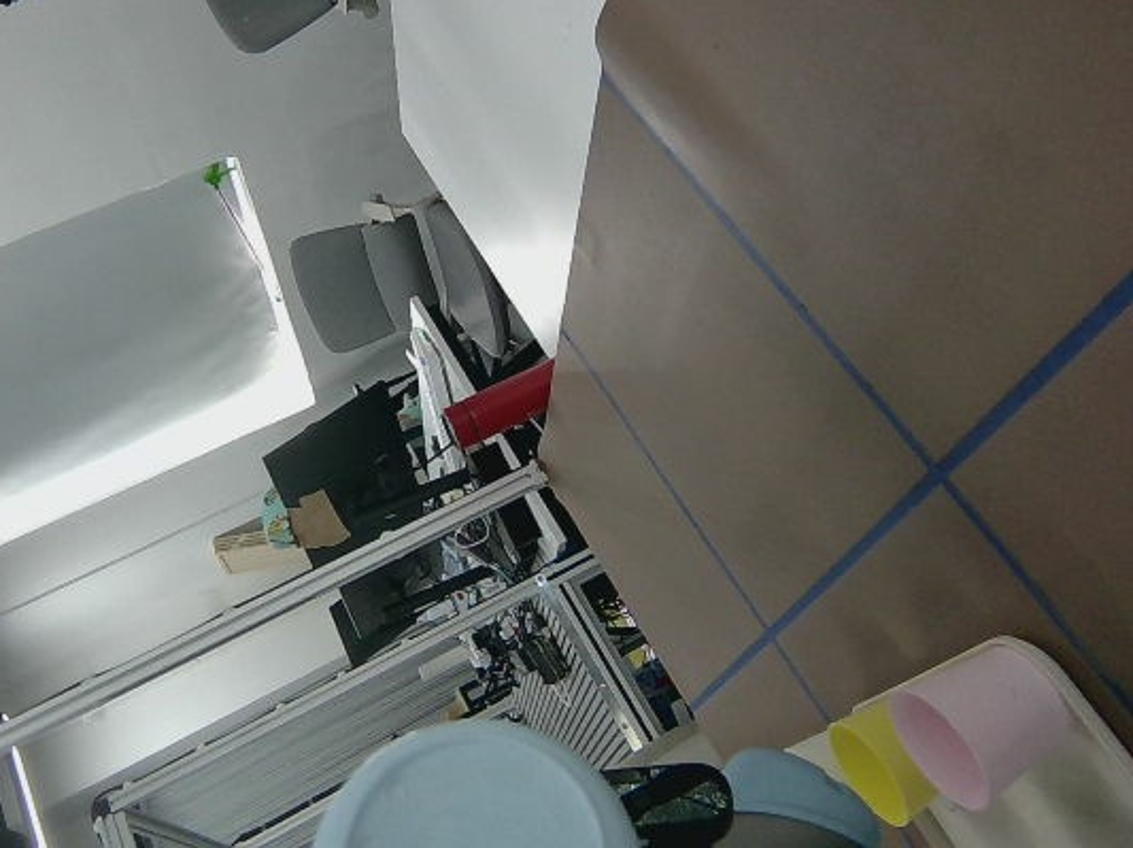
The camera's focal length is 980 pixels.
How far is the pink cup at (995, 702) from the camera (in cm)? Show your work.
Actual span: about 9.8 cm
Edges: (920, 769), (1037, 667)
Span in pixels = sqrt((1037 - 920)^2 + (769 - 667)^2) = 155 px
Distance from the camera = focal length * actual span / span in pixels = 980 * 9.8 / 155 = 62.0 cm
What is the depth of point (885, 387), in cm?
63.6
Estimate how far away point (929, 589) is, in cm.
68.3
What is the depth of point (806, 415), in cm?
73.9
